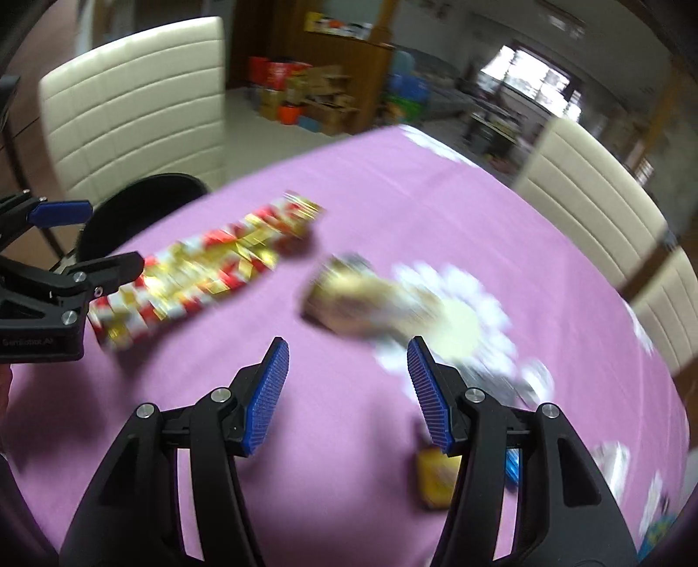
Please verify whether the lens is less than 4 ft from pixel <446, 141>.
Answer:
No.
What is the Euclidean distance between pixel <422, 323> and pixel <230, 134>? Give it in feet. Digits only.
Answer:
7.2
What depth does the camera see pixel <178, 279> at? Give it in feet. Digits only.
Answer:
0.5
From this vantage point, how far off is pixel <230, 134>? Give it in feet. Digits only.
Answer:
5.8
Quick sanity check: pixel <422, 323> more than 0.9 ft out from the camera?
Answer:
No.
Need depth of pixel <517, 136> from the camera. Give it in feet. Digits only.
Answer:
7.6
